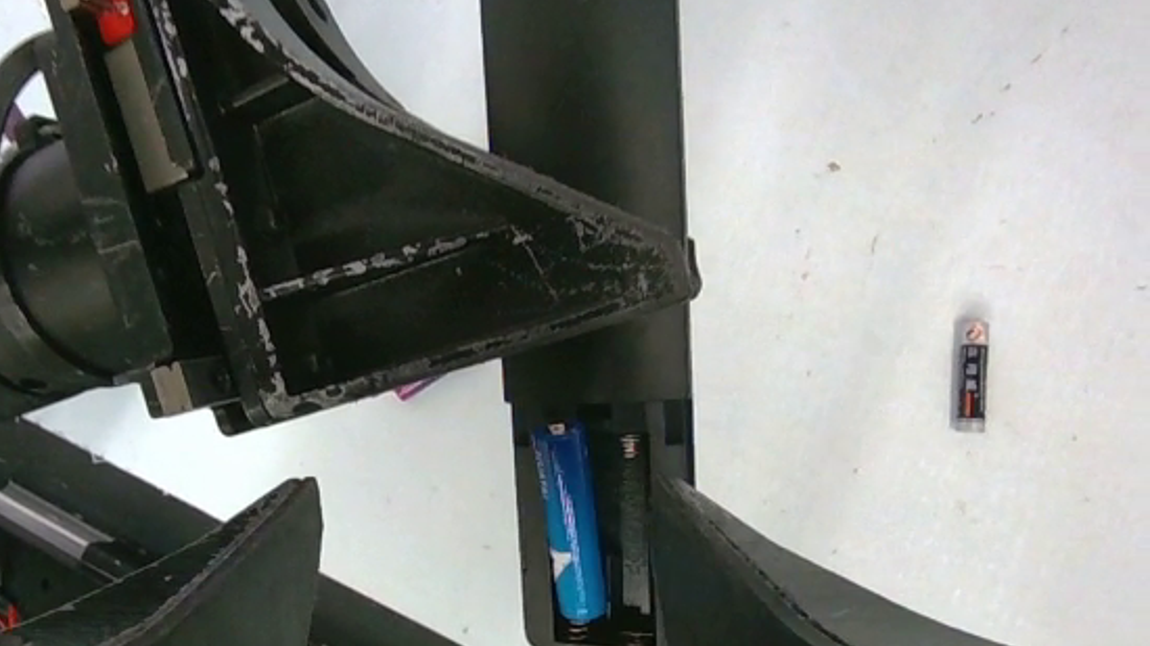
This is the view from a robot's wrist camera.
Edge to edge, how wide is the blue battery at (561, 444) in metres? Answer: 0.010m
